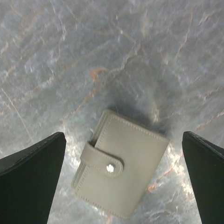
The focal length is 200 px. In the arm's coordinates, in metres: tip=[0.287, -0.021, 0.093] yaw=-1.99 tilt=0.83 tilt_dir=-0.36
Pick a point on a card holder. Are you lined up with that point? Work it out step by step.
Card holder: pixel (122, 164)
Spot straight below the gripper: (127, 125)
Error right in the picture ≈ -0.006 m
Error up in the picture ≈ -0.043 m
Picture right, in the arm's axes = (cos(yaw), sin(yaw)) = (cos(-1.99), sin(-1.99)) = (-0.407, -0.913)
Picture up, in the arm's axes = (-sin(yaw), cos(yaw)) = (0.913, -0.407)
Move = error right × picture right + error up × picture up = -0.006 × (-0.407, -0.913) + (-0.043) × (0.913, -0.407) = (-0.037, 0.023) m
New position = tip + move = (0.287, -0.021) + (-0.037, 0.023) = (0.250, 0.002) m
Distance to move = √((-0.037)² + 0.023²) = 0.044 m
Lined up (within 0.02 m)? 0.044 ≥ 0.02, so no
